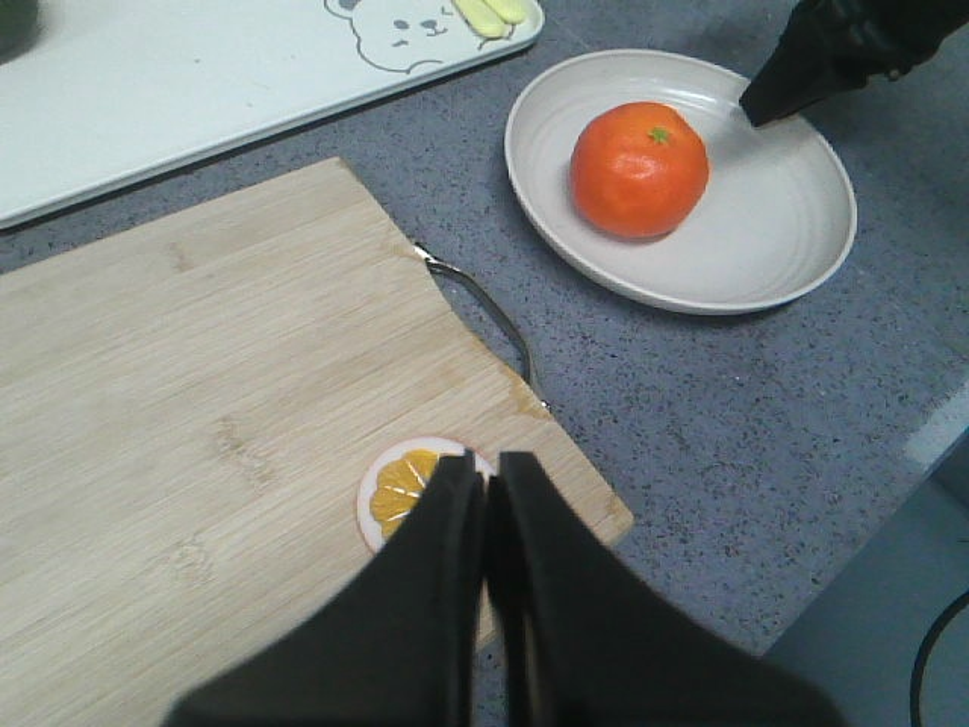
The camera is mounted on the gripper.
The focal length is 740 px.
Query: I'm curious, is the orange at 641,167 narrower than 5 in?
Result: Yes.
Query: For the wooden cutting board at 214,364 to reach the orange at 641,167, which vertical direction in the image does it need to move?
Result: Up.
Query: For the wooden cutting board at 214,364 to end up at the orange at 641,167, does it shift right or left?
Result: Right.
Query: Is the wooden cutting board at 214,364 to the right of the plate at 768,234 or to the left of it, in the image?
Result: Left.
